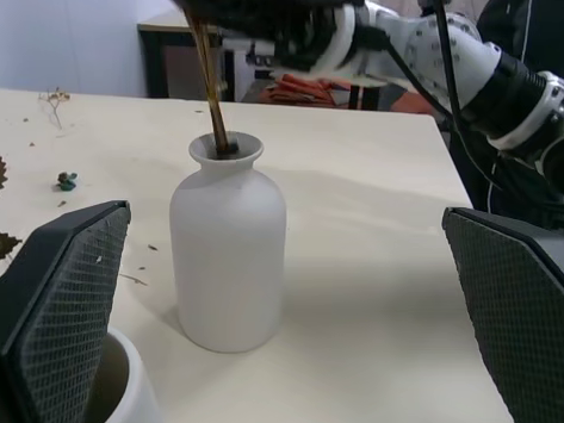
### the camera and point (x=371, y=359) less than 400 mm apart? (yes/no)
Yes.

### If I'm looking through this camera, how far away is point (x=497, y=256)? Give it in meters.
I'd say 0.08 m.

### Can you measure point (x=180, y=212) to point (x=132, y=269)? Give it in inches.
Best guess: 5 in.

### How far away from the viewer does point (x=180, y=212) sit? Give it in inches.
It's roughly 12 in from the lens.

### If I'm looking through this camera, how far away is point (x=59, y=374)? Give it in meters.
Close to 0.07 m.

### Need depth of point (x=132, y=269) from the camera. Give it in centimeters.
Somewhere near 40 cm.

